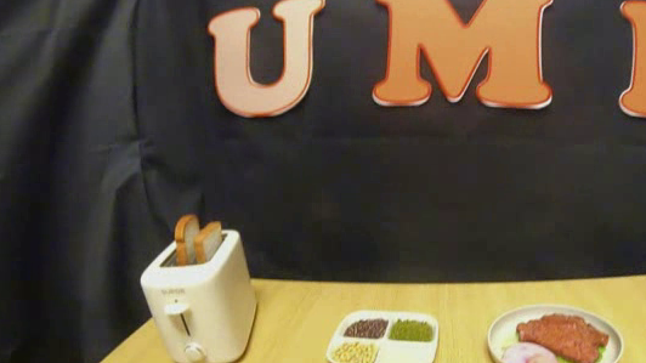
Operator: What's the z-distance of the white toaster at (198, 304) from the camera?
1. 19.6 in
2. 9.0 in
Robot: 1.
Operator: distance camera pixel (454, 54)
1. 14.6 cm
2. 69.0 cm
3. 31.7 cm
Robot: 2.
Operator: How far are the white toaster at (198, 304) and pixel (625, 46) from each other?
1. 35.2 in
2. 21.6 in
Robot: 1.
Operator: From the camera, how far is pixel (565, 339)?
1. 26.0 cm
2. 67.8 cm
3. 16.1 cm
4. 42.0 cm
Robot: 4.
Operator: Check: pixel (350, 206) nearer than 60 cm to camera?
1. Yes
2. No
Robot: 2.
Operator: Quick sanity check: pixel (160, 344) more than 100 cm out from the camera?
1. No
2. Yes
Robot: 1.
